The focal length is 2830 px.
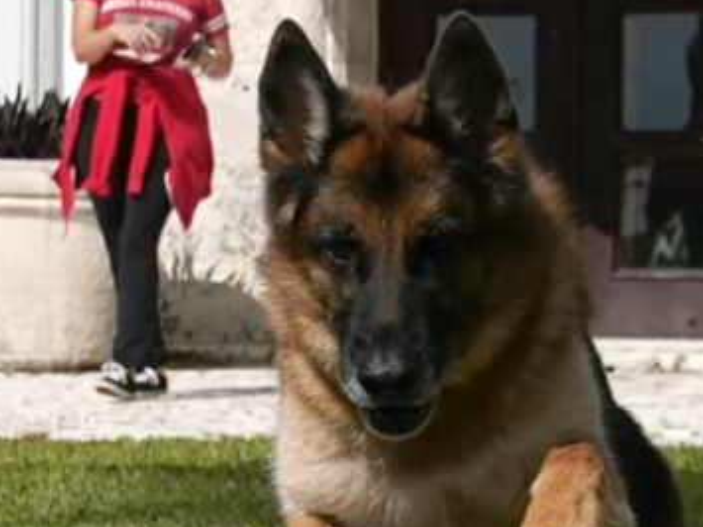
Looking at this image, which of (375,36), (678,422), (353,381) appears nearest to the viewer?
(353,381)

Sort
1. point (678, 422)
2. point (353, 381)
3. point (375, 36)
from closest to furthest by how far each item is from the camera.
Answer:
point (353, 381)
point (678, 422)
point (375, 36)

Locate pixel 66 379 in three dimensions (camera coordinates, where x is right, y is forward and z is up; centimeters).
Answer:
(-137, 1363, -56)

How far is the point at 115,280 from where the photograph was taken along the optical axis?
12.8m

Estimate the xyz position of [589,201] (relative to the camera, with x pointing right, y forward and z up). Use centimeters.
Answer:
(124, 1475, 32)

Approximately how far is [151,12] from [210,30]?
0.27 m

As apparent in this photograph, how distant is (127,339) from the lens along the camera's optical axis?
1264 centimetres

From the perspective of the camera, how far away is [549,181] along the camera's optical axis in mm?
4982

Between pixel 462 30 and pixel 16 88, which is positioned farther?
pixel 16 88

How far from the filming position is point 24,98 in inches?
574

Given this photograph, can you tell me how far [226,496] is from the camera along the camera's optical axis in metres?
9.18

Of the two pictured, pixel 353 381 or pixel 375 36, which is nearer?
pixel 353 381

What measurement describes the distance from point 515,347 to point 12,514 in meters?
4.39

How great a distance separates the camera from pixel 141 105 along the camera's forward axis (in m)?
12.6

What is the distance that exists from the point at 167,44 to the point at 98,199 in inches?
30.9

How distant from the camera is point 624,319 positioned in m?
14.7

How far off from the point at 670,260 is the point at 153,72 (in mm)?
3448

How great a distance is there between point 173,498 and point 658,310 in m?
5.94

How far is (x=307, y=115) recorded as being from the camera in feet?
15.8

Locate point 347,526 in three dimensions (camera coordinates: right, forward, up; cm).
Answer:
(-1, 459, -43)

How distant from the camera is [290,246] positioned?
4815 mm

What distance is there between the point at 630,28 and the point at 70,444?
5219mm

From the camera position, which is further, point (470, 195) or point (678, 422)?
point (678, 422)
